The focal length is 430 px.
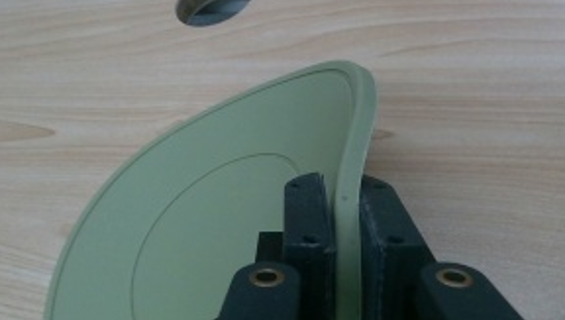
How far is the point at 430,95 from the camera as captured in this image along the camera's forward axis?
0.187m

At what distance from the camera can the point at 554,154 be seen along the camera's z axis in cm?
15.8

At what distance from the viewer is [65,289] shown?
0.558 ft

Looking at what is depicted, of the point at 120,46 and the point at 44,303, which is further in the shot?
the point at 120,46

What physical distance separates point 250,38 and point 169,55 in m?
0.047

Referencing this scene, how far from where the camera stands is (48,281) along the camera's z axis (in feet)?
0.594

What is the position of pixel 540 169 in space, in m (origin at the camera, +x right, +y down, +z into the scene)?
(0.097, 0.004, 0.156)

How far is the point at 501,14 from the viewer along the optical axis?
0.203 metres

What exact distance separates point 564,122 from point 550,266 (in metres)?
0.061

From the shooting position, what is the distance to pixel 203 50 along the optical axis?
0.789 feet

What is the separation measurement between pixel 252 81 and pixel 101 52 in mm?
107

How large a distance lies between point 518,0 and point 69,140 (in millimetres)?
236

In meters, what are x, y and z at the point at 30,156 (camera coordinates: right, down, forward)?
(-0.131, -0.002, 0.227)

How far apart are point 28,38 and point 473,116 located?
280mm

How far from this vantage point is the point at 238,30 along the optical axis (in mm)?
243

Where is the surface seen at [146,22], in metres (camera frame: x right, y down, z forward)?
(-0.083, -0.084, 0.268)

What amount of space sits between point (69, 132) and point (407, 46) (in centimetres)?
17.9

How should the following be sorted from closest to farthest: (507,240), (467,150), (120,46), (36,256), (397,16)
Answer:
(507,240) < (467,150) < (36,256) < (397,16) < (120,46)

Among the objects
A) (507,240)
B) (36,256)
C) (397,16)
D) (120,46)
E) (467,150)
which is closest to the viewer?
(507,240)

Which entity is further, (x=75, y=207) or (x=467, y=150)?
(x=75, y=207)

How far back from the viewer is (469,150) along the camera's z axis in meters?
0.168

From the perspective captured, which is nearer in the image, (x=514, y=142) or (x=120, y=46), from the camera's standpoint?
(x=514, y=142)

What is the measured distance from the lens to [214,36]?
0.245 metres
